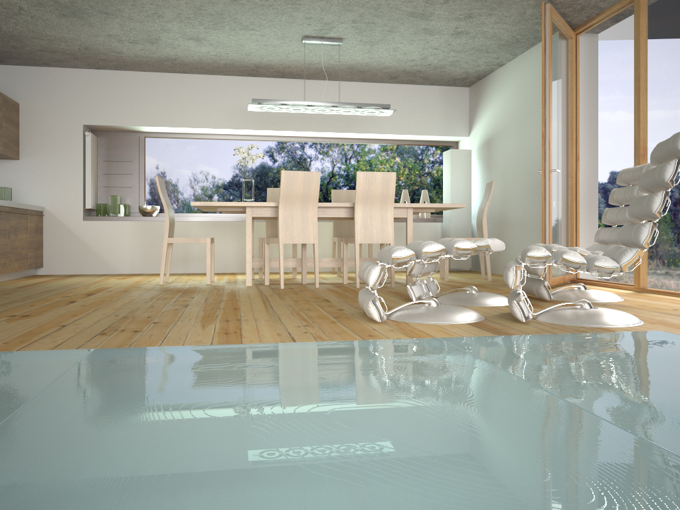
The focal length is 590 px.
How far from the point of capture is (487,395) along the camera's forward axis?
165 cm

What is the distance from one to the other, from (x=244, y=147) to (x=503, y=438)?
22.5 ft

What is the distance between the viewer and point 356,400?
5.27 ft

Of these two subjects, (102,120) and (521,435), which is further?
(102,120)

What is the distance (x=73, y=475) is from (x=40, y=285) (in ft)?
16.1

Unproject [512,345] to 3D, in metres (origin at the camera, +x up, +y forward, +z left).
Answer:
(-0.44, 2.41, -0.71)

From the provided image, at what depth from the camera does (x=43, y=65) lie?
22.5ft

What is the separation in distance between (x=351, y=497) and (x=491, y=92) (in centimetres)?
682

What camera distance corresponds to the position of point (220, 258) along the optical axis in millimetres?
7299

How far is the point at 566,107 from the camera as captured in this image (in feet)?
17.9

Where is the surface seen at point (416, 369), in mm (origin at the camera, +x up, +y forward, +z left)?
(-444, 1977, -258)

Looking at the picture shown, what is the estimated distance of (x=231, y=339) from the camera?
101 inches

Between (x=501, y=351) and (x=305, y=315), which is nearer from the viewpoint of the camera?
(x=501, y=351)

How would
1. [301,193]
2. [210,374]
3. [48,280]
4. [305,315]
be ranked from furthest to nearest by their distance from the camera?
[48,280]
[301,193]
[305,315]
[210,374]

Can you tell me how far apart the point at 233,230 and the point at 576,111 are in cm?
412

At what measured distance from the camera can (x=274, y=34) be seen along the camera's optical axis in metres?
5.83

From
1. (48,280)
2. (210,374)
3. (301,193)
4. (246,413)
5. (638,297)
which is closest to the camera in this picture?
(246,413)

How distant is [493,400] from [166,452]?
871mm

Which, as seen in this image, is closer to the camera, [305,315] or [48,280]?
[305,315]

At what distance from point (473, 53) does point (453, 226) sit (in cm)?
211

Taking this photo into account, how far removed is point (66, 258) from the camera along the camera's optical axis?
6980mm

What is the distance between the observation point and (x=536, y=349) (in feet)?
7.63

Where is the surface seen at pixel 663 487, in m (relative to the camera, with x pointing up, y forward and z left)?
(-0.44, 1.04, -0.57)
